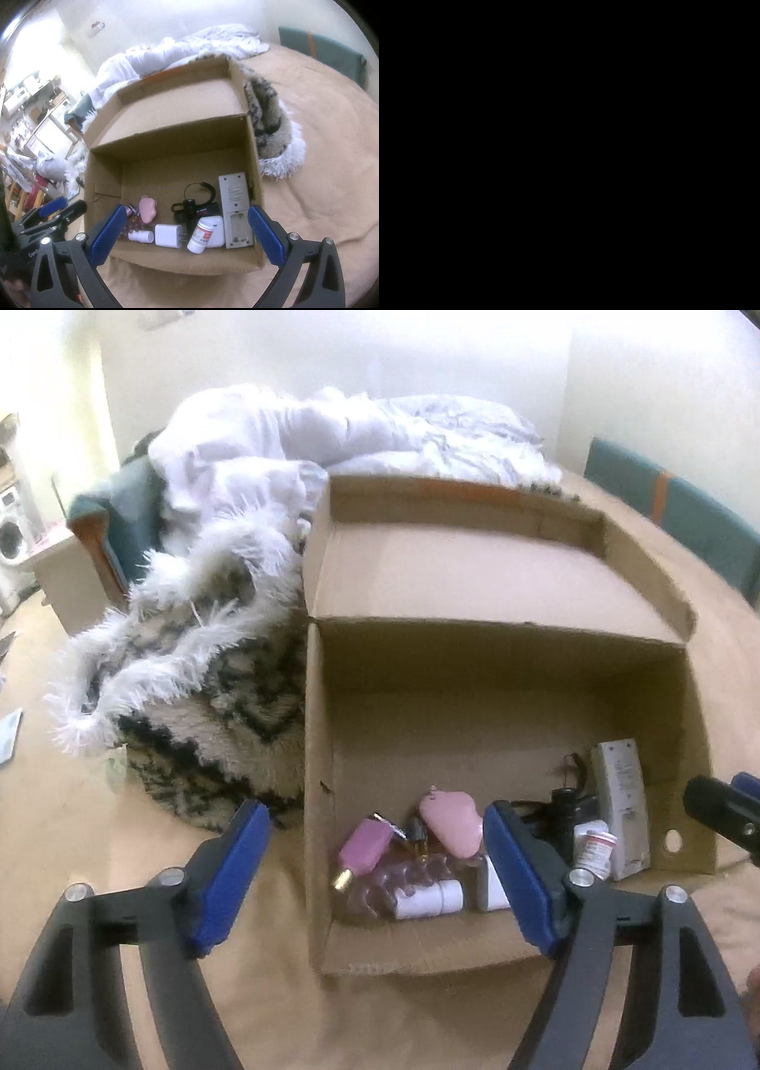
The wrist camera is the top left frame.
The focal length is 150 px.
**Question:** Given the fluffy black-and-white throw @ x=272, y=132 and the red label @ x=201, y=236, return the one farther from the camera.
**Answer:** the fluffy black-and-white throw

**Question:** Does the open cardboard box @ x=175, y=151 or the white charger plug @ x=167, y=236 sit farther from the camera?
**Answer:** the open cardboard box

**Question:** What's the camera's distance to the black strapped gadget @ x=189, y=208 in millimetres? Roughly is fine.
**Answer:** 226 mm

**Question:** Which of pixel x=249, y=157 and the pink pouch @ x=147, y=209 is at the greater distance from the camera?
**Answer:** the pink pouch @ x=147, y=209

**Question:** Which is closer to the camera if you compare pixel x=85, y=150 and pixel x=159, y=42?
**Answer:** pixel x=85, y=150

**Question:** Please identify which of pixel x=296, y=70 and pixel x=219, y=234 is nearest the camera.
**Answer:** pixel x=219, y=234

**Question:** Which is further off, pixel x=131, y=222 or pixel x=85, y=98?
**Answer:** pixel x=85, y=98

